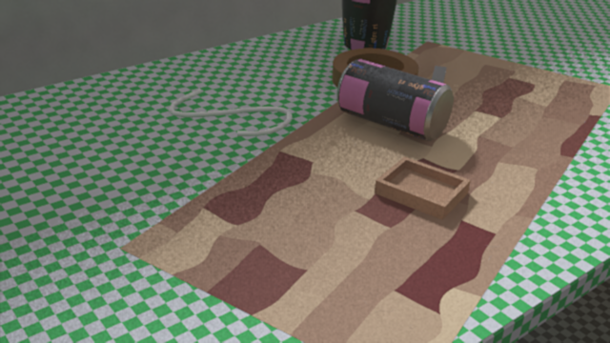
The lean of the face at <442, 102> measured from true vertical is 1°.
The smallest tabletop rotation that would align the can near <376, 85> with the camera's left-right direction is 36°.
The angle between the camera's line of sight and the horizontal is 32°.
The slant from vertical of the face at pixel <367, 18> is 5°.
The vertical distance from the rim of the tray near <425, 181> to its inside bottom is 1.0cm.
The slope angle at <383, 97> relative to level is 66°.
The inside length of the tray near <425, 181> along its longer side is 6.5cm.
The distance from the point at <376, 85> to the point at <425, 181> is 13.9cm.
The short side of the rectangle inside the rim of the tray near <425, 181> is 5.0cm.
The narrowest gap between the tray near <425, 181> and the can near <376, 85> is 5.1cm.
